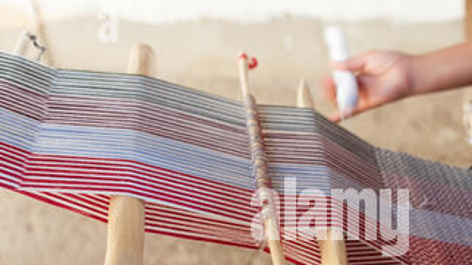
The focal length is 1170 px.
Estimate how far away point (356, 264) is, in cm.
124.1
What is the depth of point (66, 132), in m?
1.214
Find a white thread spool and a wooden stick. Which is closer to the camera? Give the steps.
White thread spool: pixel (342, 75), depth ≈ 151.4 cm
Wooden stick: pixel (268, 198), depth ≈ 120.5 cm
Comparison: 120.5 < 151.4
Closer to the camera: wooden stick
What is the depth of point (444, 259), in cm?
125.9
